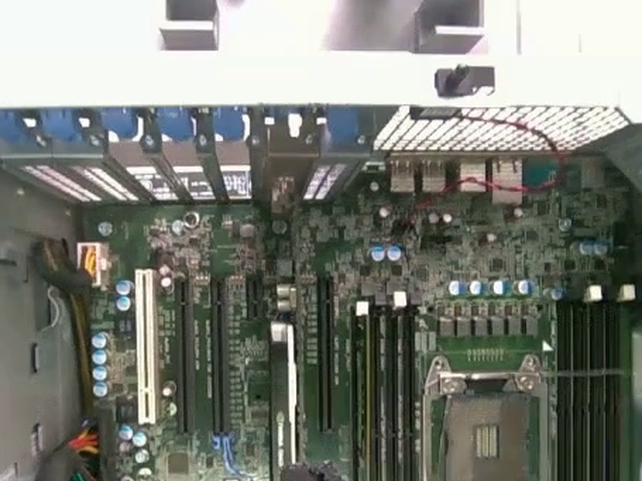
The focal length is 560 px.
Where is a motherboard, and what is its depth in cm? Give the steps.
Location: (408, 339)
Opposite edges: (94, 378), (629, 375)
Span in the image = √((629 − 94)² + (378 − 375)²) = 535 px
Actual span ≈ 31.6 cm
Depth = focal length × actual span / span in the image = 560 × 31.6 / 535 = 33.1 cm
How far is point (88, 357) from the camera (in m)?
0.318
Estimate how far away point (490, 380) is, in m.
0.329
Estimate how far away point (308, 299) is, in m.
0.323
